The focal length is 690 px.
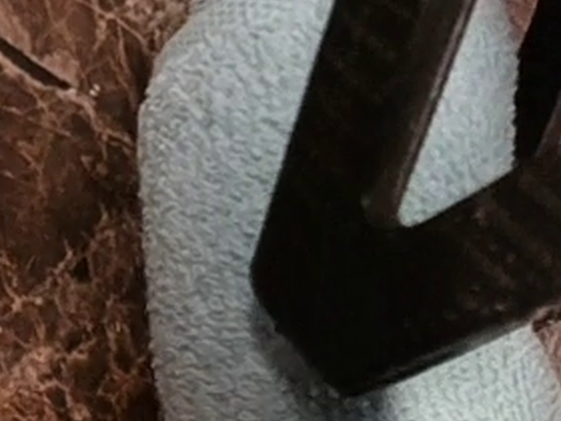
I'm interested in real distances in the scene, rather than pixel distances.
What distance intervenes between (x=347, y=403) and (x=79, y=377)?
45 mm

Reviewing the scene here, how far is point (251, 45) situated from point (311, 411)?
43 mm

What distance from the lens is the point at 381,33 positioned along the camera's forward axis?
5.5cm

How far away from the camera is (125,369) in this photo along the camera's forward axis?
0.102 metres

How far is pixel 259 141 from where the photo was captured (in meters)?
0.079

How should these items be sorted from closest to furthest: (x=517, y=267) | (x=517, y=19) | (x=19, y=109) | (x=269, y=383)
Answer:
(x=517, y=267), (x=269, y=383), (x=19, y=109), (x=517, y=19)

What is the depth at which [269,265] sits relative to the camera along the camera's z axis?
6.3cm

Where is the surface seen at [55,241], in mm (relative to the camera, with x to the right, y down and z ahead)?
(-33, 5, 99)

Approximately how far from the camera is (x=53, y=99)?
0.331ft

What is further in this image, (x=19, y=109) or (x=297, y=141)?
(x=19, y=109)

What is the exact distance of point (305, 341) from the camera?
0.202 feet

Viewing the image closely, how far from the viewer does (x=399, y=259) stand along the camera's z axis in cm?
5.5

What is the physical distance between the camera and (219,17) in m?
0.085

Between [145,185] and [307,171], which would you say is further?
[145,185]

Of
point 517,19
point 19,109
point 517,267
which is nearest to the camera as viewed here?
point 517,267

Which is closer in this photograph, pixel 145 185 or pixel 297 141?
pixel 297 141

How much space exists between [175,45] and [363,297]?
0.156ft

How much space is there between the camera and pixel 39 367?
0.095 m

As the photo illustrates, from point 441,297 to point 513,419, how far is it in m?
0.034

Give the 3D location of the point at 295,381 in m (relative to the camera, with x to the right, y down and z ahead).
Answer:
(0.001, 0.019, 0.076)

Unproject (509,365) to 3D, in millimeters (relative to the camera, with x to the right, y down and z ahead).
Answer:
(27, 19, 78)

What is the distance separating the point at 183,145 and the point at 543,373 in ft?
0.176

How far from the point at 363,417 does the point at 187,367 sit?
2.2 cm
